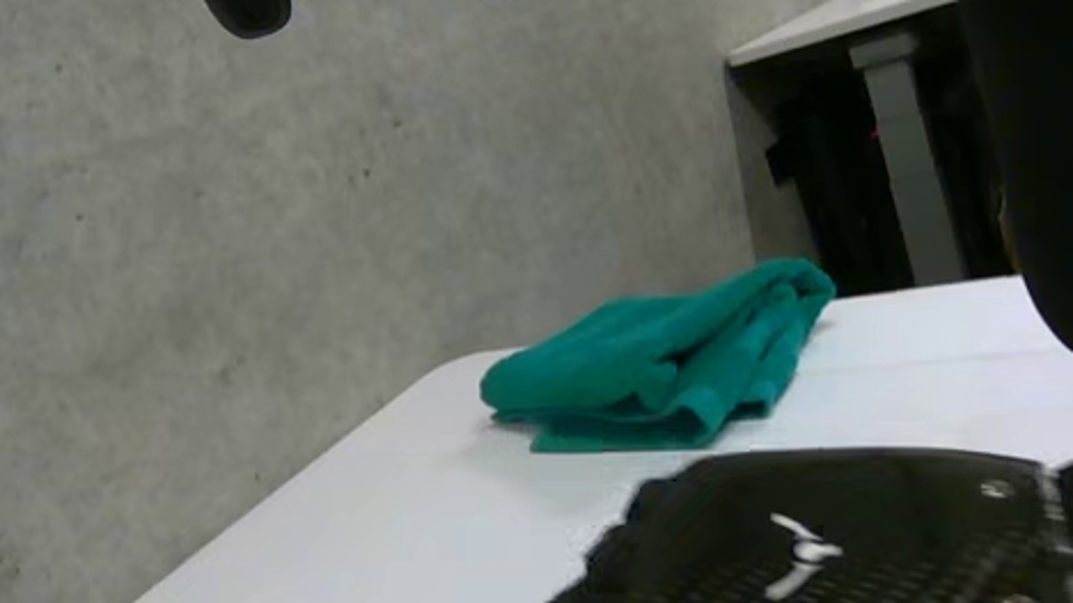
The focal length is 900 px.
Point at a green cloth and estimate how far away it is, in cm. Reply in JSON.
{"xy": [652, 370], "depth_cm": 55.2}
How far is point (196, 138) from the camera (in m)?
0.733
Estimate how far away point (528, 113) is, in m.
1.147
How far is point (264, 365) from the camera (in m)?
0.756
